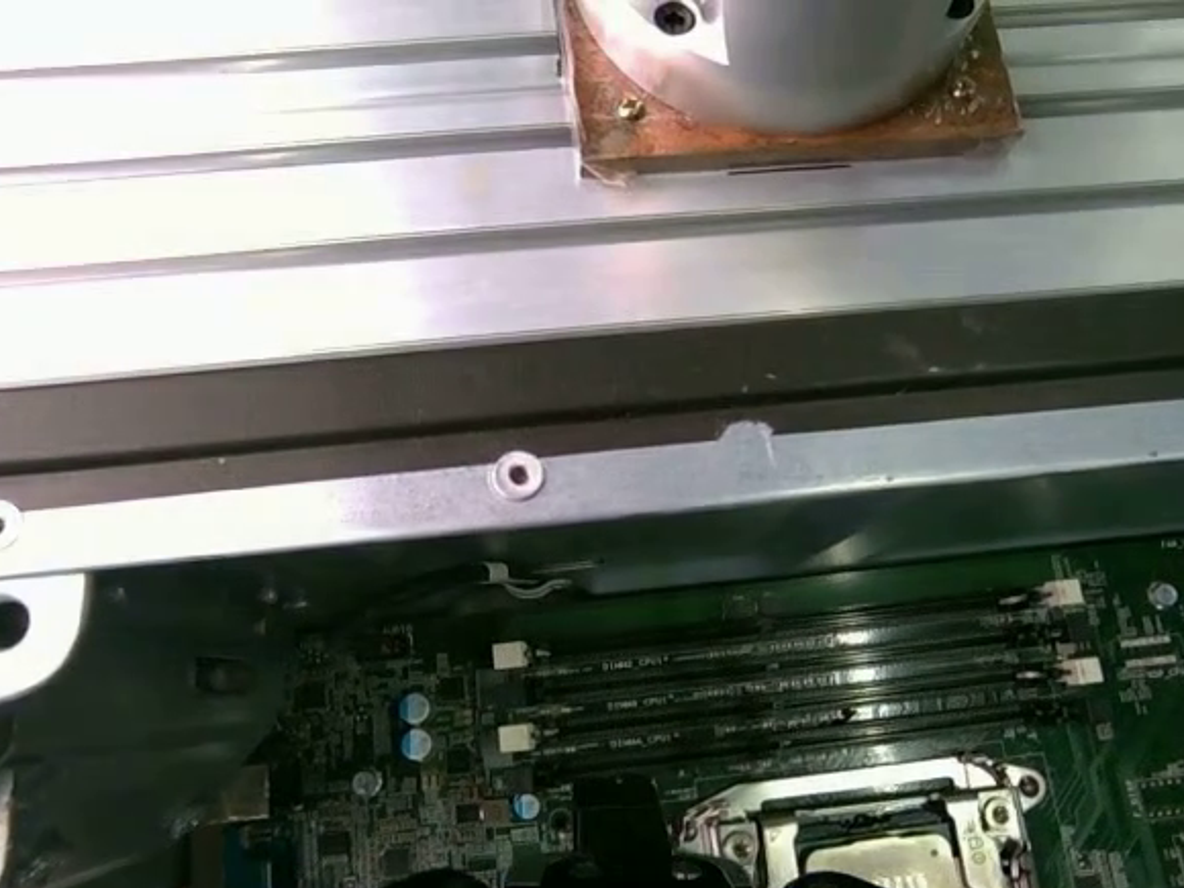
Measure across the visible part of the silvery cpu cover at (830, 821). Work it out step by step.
Physical span ≈ 8.4 cm
Endpoints: (707, 800), (1029, 855)
Span in pixels = √((1029 - 707)² + (855 - 800)²) = 327 px
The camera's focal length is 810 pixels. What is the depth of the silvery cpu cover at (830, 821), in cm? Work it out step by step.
Distance = focal length × physical span / span in pixels = 810 × 8.4 / 327 = 20.8 cm
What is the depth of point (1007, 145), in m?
0.289
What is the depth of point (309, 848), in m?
0.207
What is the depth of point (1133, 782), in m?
0.218
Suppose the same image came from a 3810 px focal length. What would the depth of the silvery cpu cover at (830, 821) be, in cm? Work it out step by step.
Distance = focal length × physical span / span in pixels = 3810 × 8.4 / 327 = 97.9 cm
